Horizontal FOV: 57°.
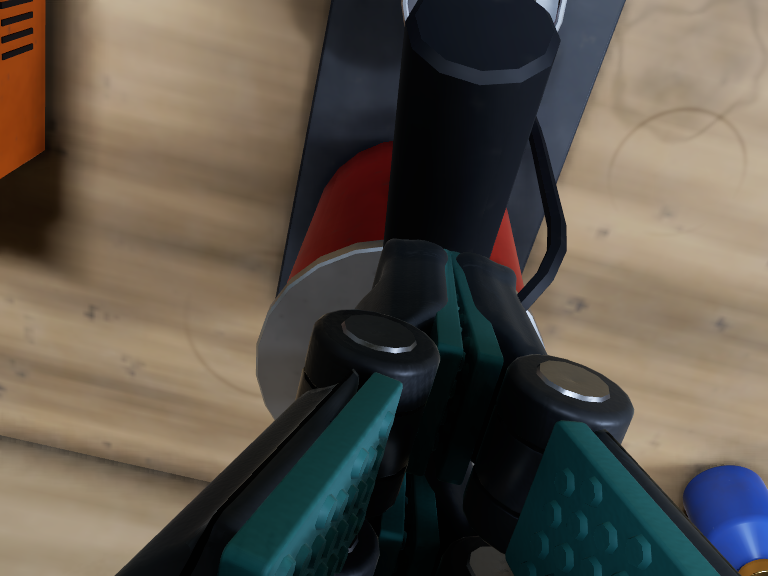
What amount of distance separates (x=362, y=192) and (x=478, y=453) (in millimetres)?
383

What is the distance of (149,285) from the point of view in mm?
639

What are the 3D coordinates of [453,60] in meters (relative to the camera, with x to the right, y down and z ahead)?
(0.011, -0.036, 0.112)

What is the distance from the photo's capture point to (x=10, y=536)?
0.646m

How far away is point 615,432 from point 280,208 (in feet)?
1.744

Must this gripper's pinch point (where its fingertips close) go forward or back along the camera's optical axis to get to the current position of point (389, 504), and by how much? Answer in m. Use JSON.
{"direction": "back", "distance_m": 0.038}

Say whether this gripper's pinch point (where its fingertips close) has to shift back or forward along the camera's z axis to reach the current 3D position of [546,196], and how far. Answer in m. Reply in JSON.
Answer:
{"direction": "forward", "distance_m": 0.276}

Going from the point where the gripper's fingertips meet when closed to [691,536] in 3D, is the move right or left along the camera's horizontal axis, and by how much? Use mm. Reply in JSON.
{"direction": "right", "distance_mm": 22}

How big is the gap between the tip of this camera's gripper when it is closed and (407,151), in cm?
4.7

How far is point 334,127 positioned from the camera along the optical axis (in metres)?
0.551

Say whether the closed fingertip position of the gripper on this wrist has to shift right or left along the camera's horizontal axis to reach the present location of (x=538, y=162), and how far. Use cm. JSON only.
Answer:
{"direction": "right", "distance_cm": 9.0}

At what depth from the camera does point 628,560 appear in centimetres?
6.5

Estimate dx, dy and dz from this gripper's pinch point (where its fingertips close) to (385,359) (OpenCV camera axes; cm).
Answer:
(-0.6, -1.3, -4.7)

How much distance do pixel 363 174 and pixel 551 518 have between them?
43.8 cm

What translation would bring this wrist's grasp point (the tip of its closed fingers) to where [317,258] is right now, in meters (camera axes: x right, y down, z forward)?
(-0.044, -0.038, 0.277)

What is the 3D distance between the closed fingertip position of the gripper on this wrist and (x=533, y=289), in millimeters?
233

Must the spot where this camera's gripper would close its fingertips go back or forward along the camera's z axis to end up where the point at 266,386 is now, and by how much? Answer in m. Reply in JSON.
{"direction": "forward", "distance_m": 0.292}

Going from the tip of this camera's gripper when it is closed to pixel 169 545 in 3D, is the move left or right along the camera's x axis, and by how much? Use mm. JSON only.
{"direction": "left", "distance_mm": 22}

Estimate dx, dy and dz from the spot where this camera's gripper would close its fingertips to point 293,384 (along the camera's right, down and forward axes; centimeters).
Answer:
(-5.9, 3.6, 29.0)

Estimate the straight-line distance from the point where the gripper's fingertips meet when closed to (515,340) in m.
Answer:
0.034
